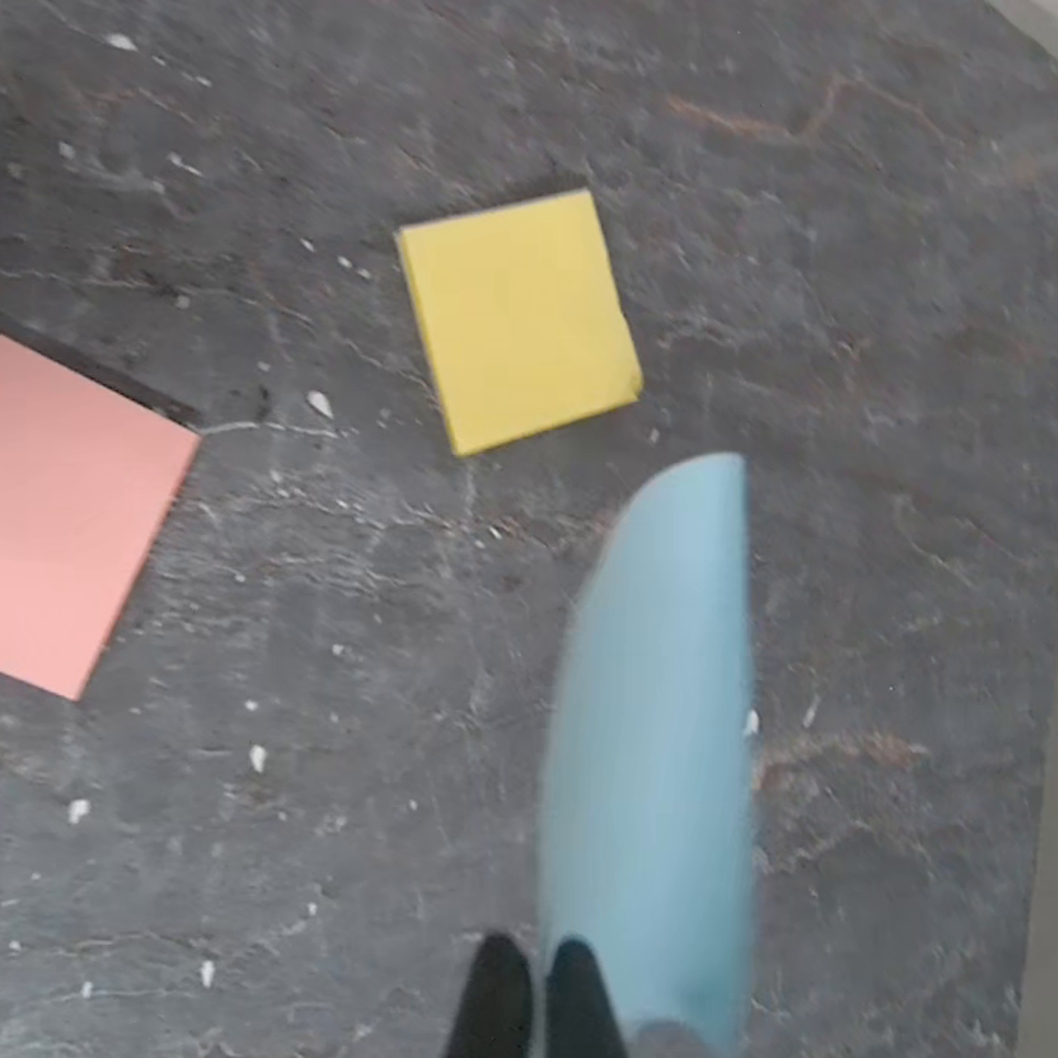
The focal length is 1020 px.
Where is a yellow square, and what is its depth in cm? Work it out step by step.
Location: (510, 278)
Edge pixels: (425, 344), (615, 293)
Apparent size = sqrt((615 - 425)^2 + (344 - 293)^2) = 197 px
Actual size: about 7.6 cm
Depth = focal length * actual size / apparent size = 1020 * 7.6 / 197 = 39.4 cm
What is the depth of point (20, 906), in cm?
27.8
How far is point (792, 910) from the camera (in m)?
0.412
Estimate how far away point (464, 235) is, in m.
0.365
